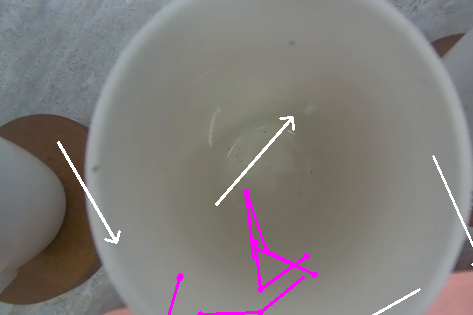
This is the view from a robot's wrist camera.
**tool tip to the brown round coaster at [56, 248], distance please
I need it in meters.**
0.139m

